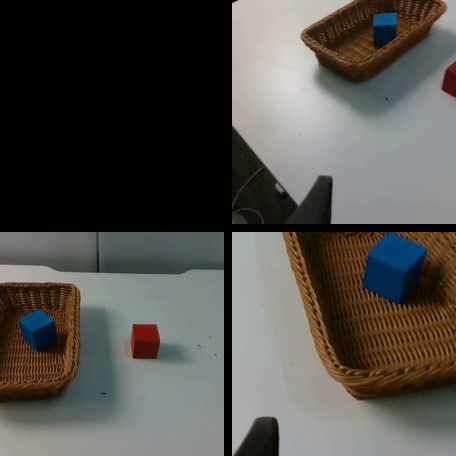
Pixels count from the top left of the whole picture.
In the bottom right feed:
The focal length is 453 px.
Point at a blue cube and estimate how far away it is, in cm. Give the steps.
Pixel: (394, 266)
Edges: (380, 296), (405, 238)
Span in pixels = √((405 - 380)² + (296 - 238)²) = 63 px
True span ≈ 7.0 cm
Distance = focal length · true span / span in pixels = 453 · 7.0 / 63 = 50.3 cm
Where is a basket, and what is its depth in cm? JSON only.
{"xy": [299, 279], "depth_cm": 47.9}
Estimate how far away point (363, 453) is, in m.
0.42
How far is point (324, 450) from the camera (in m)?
0.42
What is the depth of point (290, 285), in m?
0.56
